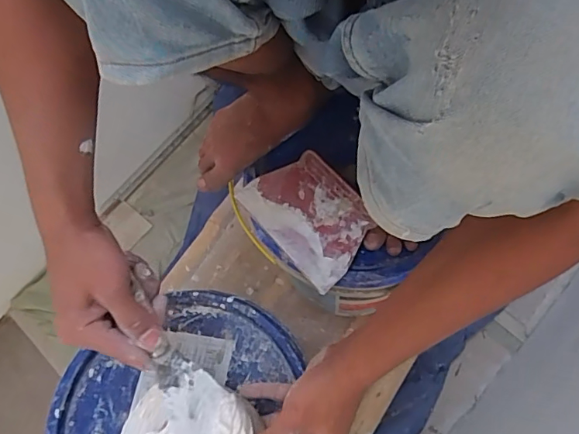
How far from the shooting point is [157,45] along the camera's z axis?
31.6 centimetres

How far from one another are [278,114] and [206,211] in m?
1.339

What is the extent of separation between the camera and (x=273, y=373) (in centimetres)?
58.2

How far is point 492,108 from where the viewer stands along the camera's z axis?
0.706ft

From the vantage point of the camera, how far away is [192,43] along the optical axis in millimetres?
329

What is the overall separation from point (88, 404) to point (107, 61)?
0.425 meters

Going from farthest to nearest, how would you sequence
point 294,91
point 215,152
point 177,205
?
1. point 177,205
2. point 215,152
3. point 294,91

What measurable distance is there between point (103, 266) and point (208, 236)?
0.596 m

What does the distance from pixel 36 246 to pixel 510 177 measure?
1.959 m

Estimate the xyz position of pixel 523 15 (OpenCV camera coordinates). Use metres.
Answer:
(0.099, -0.085, 0.204)

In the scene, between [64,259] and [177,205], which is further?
[177,205]

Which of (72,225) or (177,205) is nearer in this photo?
(72,225)

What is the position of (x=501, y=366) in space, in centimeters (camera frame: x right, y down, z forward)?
(73.8, 52.1, 168.8)

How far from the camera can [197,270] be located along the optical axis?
98.9 centimetres

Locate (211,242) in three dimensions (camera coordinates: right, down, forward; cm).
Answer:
(-15.8, 5.3, 100.9)

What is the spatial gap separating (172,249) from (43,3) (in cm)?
160.4

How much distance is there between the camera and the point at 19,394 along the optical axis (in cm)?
184.6

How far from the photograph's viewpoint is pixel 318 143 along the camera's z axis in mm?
686

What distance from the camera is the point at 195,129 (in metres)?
2.115

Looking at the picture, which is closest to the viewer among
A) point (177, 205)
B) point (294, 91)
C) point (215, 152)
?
point (294, 91)

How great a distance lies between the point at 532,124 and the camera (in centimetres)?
21.1

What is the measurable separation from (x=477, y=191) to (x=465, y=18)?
0.278ft

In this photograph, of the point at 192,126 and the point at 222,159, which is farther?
the point at 192,126
